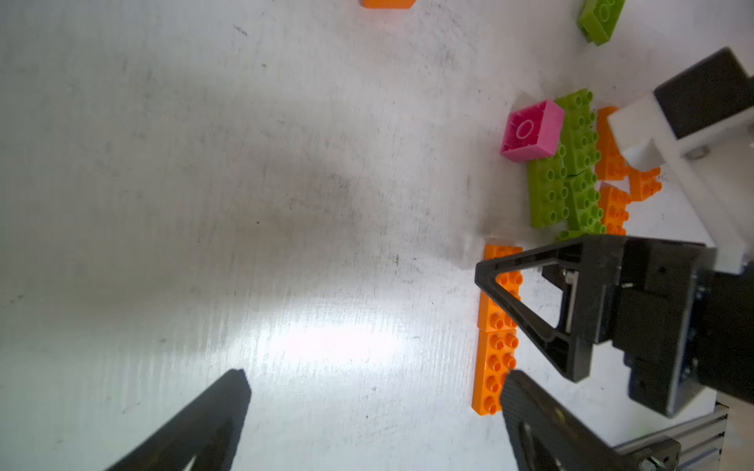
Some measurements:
If you stood where the camera is, facing the same way, which way, left or right, would you turn your head to look straight at the pink brick located at 531,132?
Right.
With a dark bar growing down from the image's top, would the strip located at 495,338 stay uncovered longer than the pink brick located at 531,132?
Yes.
Which sideways error, left or right from the camera's view, does the pink brick located at 531,132 have when the gripper is the reference?
Right.
